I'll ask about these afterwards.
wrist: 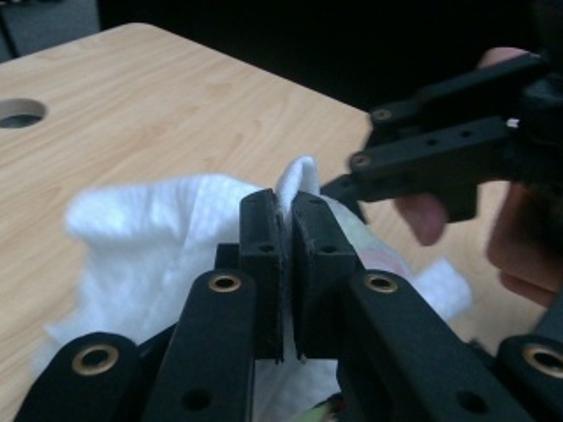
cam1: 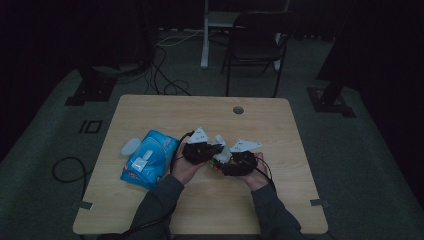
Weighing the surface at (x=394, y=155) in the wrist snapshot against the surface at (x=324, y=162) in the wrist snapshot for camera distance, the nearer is the surface at (x=394, y=155) in the wrist snapshot.
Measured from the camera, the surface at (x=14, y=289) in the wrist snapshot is 8.0 in away.
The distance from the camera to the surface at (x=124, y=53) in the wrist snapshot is 16.8 in.
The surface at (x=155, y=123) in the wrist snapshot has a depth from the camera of 13.4 in.
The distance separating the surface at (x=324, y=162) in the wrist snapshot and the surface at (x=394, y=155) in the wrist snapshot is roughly 8.7 in.
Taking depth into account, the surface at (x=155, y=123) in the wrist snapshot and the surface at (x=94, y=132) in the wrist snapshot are 2.1 in apart.
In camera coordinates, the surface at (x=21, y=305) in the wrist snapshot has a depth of 7.8 in.
